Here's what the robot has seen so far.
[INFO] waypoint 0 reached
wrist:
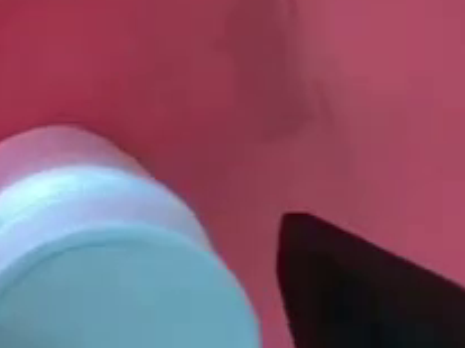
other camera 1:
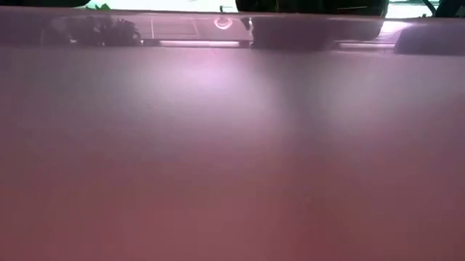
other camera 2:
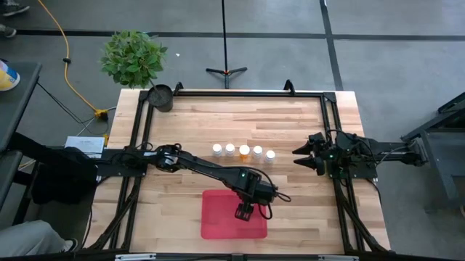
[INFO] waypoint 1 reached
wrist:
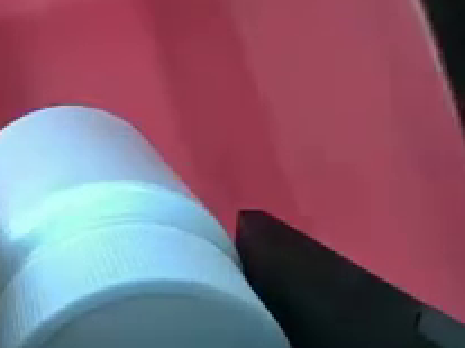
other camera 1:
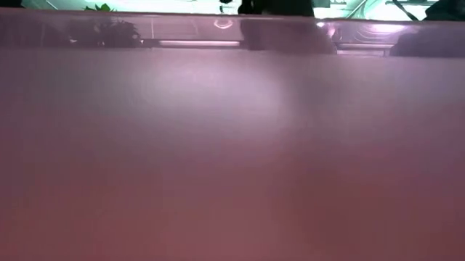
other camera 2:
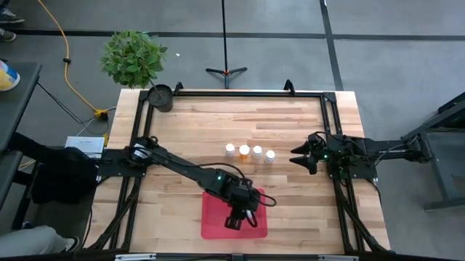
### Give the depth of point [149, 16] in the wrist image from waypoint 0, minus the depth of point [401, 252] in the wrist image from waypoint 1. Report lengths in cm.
-10.4 centimeters

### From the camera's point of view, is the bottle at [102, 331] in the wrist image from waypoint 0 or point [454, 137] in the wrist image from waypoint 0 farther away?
point [454, 137] in the wrist image from waypoint 0

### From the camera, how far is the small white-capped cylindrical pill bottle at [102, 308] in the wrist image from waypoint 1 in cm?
about 7.6 centimeters

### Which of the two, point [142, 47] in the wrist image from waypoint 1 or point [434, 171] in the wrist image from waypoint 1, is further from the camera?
point [142, 47] in the wrist image from waypoint 1

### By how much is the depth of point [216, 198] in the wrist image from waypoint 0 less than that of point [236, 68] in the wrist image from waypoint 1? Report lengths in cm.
7.7 centimeters

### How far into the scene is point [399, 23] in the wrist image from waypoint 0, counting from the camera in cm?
about 16.7 centimeters

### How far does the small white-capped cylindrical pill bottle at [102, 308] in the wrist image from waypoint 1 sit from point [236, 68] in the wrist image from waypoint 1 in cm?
about 16.9 centimeters

